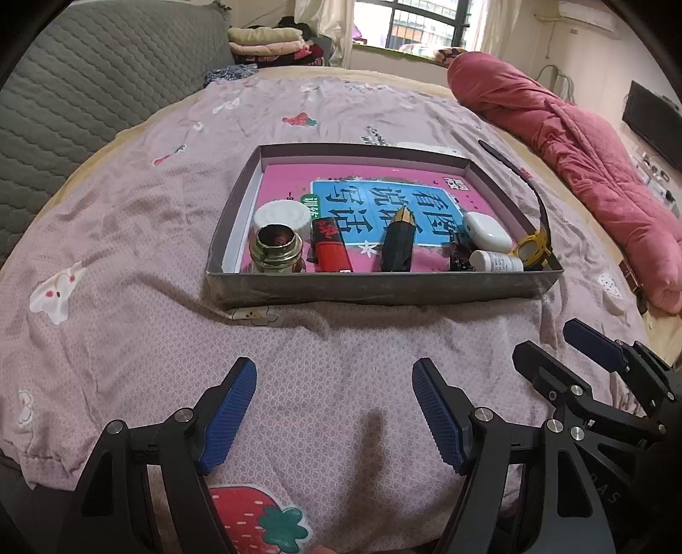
Find a yellow watch. Give the pixel, then the depth in m.
Answer: (533, 247), 0.195 m
For this image, is the camera closer to the point at (533, 436) or not, when compared with the brass-capped jar?
Answer: Yes
Which object has the greater depth, the point at (472, 196) or the point at (343, 352)?
Answer: It would be the point at (472, 196).
Can the camera see the red lighter right now?
Answer: Yes
